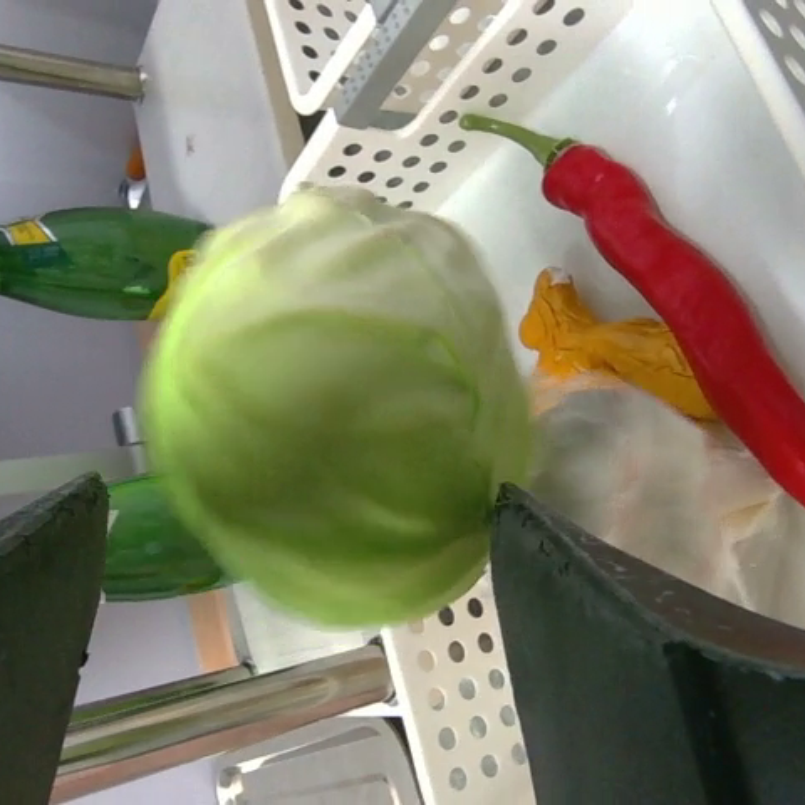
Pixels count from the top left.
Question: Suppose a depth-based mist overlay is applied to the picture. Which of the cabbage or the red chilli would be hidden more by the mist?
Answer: the red chilli

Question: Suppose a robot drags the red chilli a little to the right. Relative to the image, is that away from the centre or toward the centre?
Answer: away from the centre

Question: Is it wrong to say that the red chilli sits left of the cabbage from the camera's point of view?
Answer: yes

